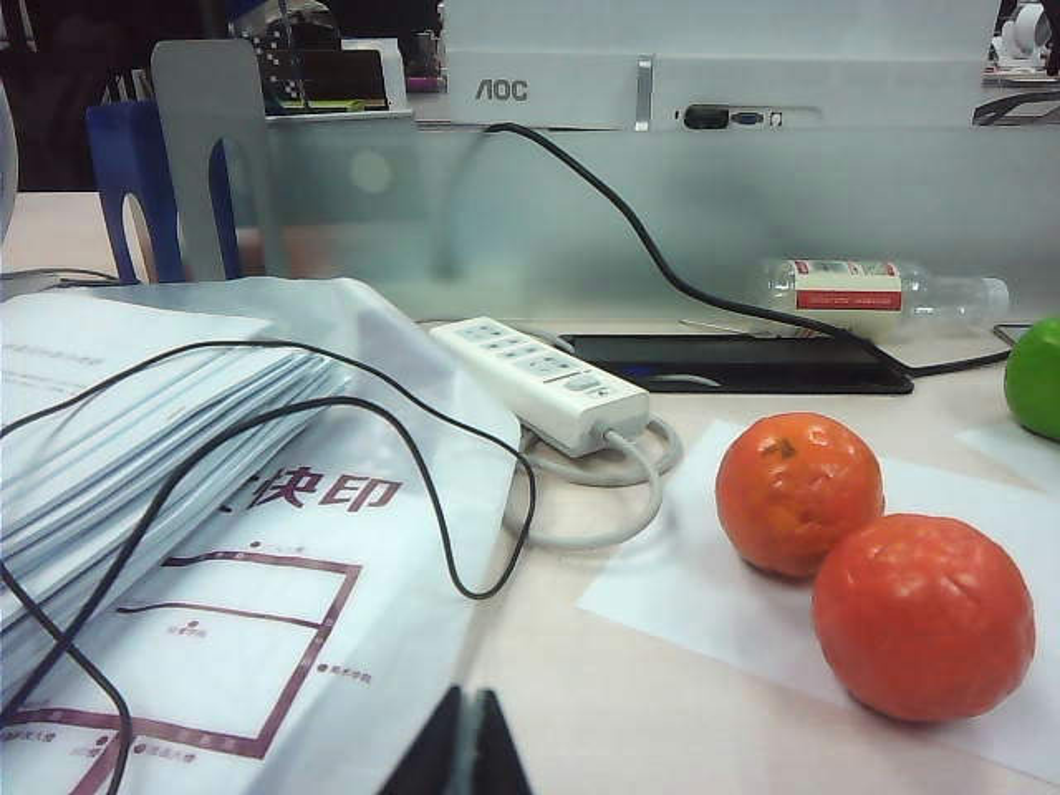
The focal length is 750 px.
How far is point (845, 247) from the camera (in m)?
0.660
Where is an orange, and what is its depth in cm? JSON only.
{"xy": [800, 481], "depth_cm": 33.6}
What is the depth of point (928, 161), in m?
0.622
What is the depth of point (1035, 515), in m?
0.412
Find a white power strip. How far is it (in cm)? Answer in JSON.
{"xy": [565, 398], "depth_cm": 45.3}
